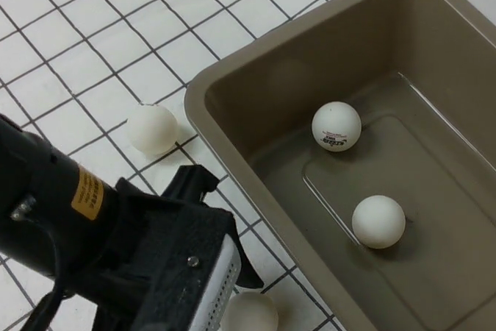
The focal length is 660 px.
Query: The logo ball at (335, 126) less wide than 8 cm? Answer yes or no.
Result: Yes
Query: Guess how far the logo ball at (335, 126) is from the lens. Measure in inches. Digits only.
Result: 20.9
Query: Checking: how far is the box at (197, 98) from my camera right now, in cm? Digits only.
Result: 47.1
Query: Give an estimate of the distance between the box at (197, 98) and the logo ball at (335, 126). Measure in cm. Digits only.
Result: 11.5
